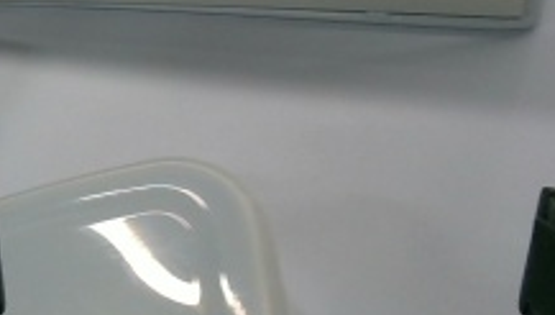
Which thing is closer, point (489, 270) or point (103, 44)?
point (489, 270)

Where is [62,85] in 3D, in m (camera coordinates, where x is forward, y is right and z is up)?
(0.281, -0.113, 0.038)

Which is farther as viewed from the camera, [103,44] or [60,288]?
[103,44]

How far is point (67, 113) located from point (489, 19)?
191mm

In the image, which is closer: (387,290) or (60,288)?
(387,290)

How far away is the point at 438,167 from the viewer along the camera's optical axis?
0.198 m

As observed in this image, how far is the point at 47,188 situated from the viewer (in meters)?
0.236

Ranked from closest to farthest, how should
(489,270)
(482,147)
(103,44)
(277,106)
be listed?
(489,270) < (482,147) < (277,106) < (103,44)

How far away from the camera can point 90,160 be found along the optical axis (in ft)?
0.794

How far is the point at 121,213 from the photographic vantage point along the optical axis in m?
0.218

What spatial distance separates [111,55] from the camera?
0.287 metres

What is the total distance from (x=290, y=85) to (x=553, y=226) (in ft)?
0.534

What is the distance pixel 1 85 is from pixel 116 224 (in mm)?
138

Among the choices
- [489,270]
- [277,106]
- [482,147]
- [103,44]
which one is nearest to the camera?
[489,270]

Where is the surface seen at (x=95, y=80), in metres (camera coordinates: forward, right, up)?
(0.276, -0.093, 0.039)

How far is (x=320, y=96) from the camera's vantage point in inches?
9.14

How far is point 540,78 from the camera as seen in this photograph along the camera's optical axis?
0.210 m

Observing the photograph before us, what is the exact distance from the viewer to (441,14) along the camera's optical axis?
234 mm

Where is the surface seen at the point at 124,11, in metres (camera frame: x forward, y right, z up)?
(0.308, -0.087, 0.082)

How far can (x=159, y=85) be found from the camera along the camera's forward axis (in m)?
0.262

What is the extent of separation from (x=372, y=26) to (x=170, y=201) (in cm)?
11.6

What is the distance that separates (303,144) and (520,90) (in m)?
0.079
